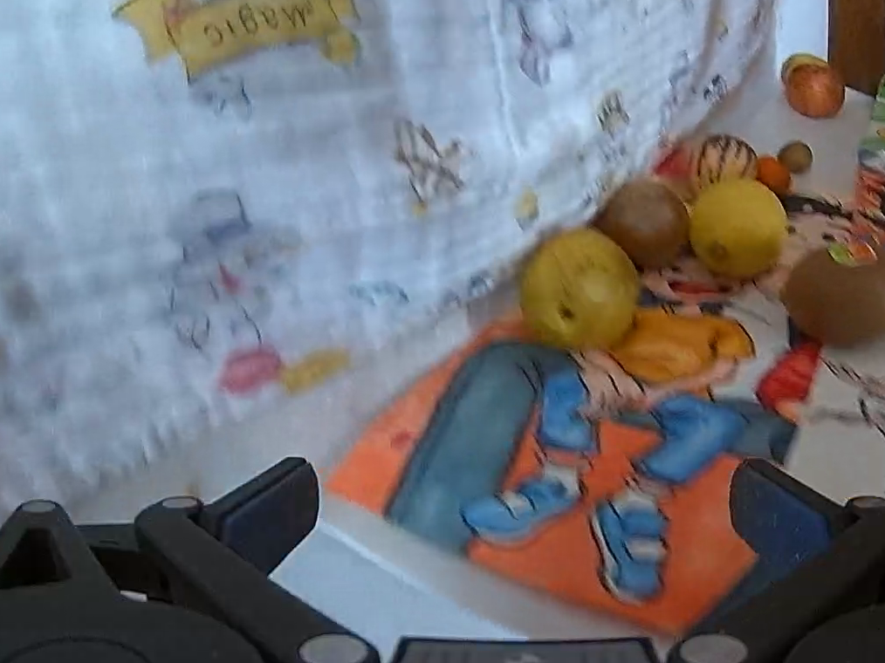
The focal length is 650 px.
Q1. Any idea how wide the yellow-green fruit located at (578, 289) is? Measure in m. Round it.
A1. ~0.05 metres

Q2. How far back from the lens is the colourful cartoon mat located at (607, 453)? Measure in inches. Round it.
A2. ~9 inches

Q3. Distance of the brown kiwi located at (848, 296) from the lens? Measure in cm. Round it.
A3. ~26 centimetres

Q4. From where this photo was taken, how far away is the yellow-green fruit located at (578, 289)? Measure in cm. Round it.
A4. ~26 centimetres

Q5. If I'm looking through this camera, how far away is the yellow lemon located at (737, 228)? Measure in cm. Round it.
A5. ~32 centimetres

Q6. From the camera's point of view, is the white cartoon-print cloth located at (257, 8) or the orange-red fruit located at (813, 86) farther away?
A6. the orange-red fruit

